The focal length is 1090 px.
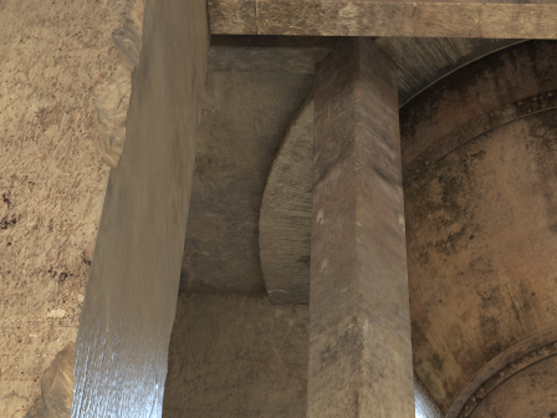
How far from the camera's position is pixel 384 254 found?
15.8 feet

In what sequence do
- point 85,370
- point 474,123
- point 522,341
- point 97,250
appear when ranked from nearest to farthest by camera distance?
point 85,370 → point 97,250 → point 522,341 → point 474,123

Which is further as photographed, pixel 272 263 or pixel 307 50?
pixel 272 263

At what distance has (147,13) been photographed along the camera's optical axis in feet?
11.5

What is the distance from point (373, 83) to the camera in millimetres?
5683

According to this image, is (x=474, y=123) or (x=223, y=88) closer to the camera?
(x=474, y=123)

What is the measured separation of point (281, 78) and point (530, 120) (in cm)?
141

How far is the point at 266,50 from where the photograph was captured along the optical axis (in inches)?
236

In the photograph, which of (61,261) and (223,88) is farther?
(223,88)

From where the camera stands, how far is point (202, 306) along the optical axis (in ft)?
24.1

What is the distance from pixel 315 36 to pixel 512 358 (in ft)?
6.64

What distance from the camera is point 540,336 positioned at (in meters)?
5.37

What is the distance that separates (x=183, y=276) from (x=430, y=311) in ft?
6.72

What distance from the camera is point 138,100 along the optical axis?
3.33 metres

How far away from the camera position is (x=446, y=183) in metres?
5.93

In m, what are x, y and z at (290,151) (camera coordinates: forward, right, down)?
(6.48, 0.07, -0.33)

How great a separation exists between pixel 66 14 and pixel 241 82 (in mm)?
2937

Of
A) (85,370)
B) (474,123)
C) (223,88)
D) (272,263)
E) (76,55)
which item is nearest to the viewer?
(85,370)

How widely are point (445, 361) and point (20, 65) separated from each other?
328cm

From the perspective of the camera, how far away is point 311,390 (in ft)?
14.3

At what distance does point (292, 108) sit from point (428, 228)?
108 centimetres

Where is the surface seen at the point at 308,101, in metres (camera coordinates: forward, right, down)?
(6.27, 0.18, -0.59)

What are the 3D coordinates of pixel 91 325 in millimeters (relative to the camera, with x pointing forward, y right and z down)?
(2617, -441, 276)
